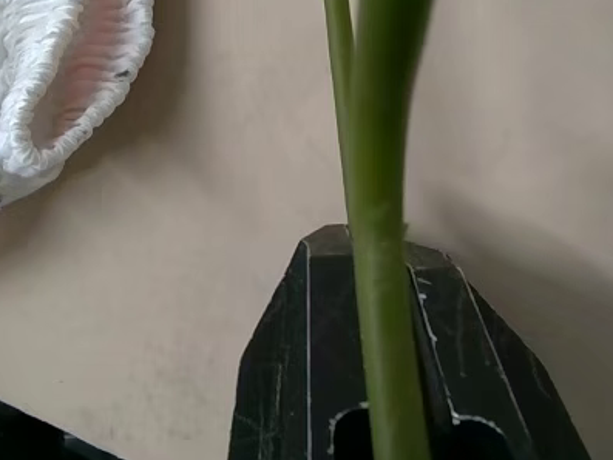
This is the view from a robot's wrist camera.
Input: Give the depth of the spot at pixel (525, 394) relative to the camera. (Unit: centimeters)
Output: ~6.2 centimeters.
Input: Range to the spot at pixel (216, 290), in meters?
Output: ~0.126 meters.
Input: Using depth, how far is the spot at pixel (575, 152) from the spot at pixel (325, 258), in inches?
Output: ~1.6 inches.
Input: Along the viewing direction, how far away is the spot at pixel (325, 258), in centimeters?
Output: ~7.7 centimeters.
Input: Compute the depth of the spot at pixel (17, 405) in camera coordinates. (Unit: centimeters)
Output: ~16.8 centimeters.
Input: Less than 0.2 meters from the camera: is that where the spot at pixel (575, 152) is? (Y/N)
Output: Y.
